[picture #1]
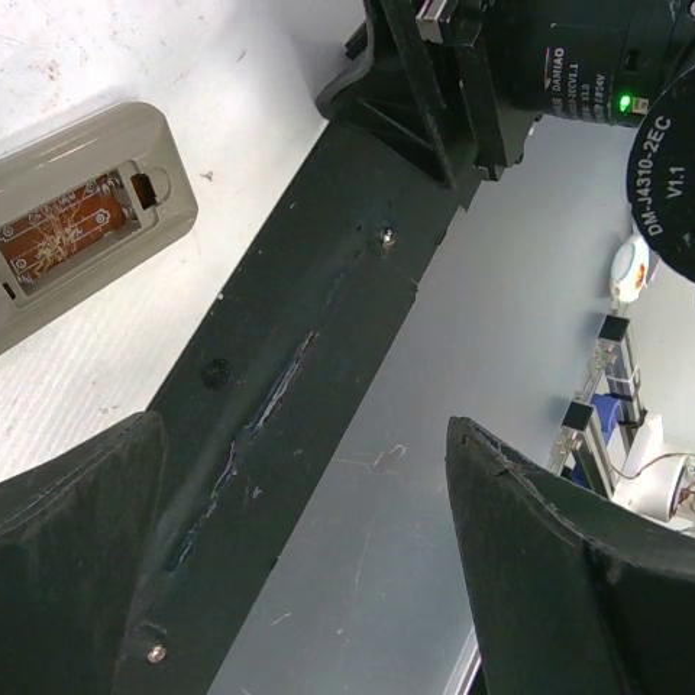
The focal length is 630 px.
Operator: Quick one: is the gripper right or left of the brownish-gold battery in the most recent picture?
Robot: Right
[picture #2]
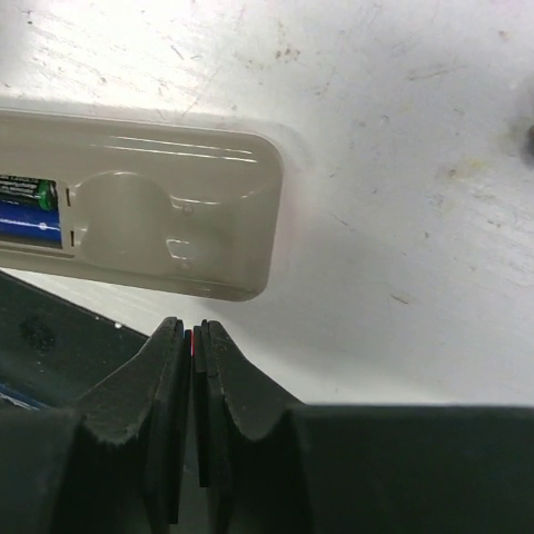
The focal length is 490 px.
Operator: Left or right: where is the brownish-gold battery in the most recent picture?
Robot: Left
